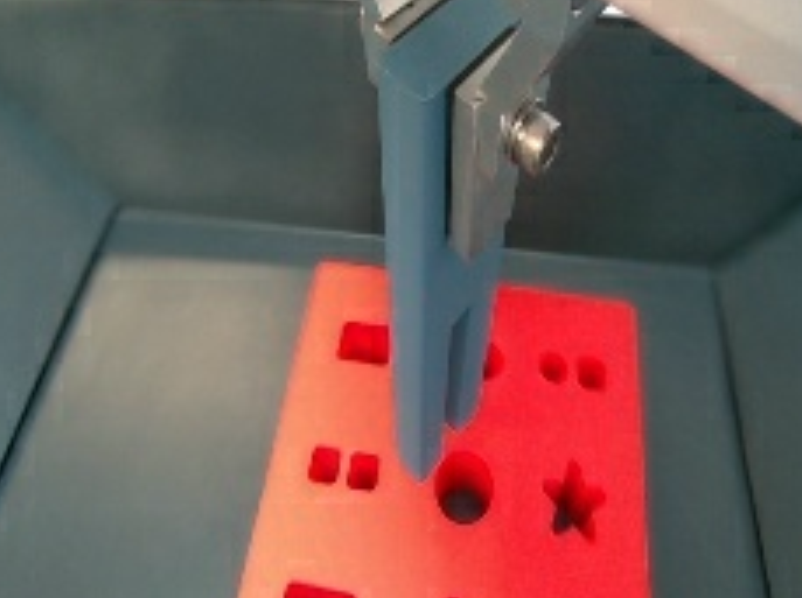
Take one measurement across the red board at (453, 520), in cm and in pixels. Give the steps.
Actual size ~ 22.7 cm
Edge pixels: (263, 495), (645, 547)
Size in the image = sqrt((645 - 263)**2 + (547 - 495)**2) = 386 px
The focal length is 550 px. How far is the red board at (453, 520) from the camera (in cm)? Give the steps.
Depth = focal length * actual size / size in the image = 550 * 22.7 / 386 = 32.3 cm
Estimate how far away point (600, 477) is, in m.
0.33
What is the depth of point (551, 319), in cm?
38.2
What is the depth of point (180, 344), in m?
0.44
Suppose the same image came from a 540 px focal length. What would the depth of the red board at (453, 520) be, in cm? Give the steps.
Depth = focal length * actual size / size in the image = 540 * 22.7 / 386 = 31.8 cm
